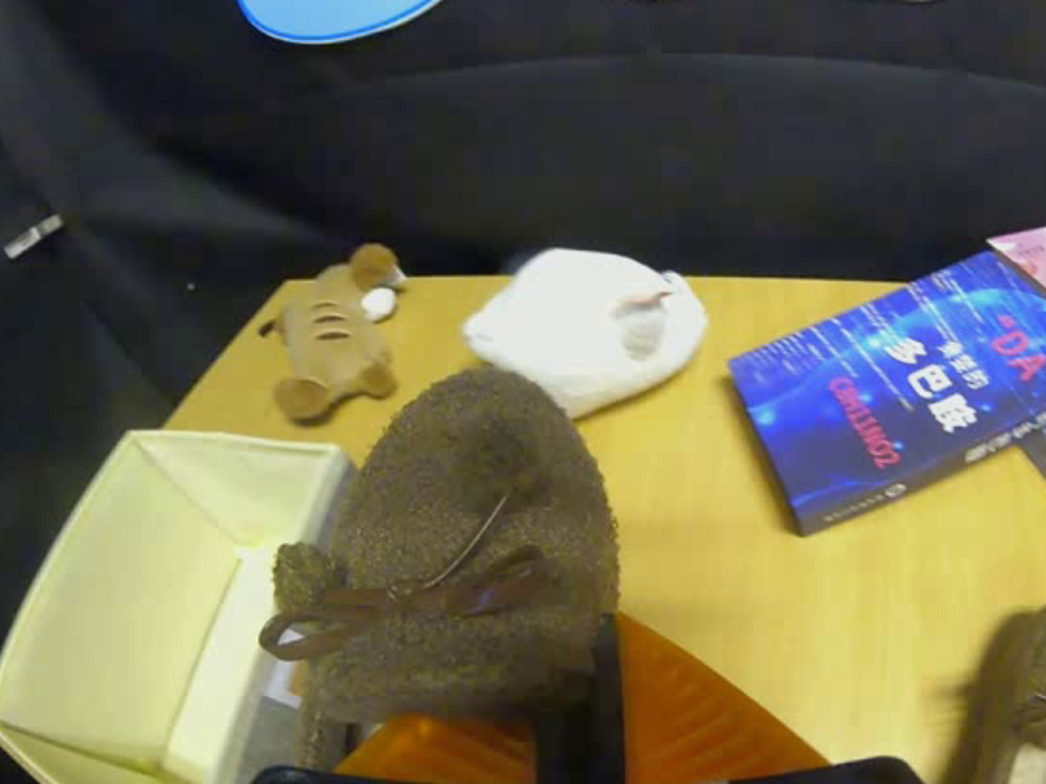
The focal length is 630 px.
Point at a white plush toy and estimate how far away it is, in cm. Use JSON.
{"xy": [589, 326], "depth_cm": 46.3}
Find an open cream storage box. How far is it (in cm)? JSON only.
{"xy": [150, 612], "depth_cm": 32.9}
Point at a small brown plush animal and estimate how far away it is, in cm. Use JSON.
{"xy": [331, 345], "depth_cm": 57.7}
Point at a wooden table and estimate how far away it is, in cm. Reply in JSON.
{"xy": [840, 574], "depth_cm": 37.1}
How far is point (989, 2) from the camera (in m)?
0.429
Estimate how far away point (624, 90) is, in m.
0.580
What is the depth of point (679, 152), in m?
0.623
